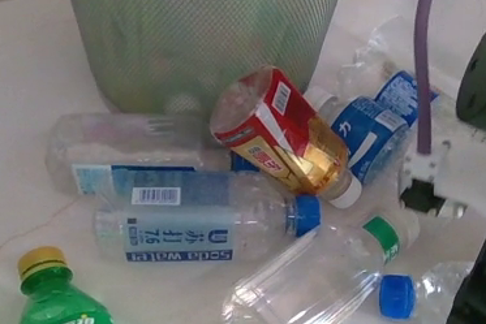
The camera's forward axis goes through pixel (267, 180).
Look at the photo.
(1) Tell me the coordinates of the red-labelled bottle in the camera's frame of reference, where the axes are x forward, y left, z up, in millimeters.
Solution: 348, -9, 34
